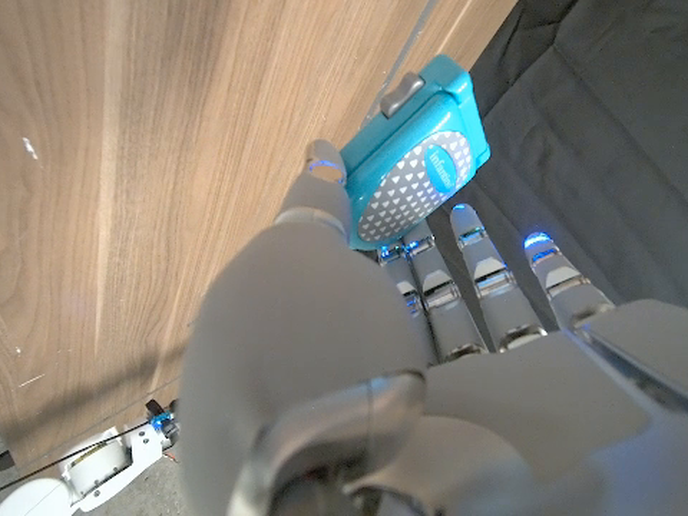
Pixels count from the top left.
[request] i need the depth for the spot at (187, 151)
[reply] 14.1 inches
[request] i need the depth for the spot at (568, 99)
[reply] 25.3 inches
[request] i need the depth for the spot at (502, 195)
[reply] 30.6 inches
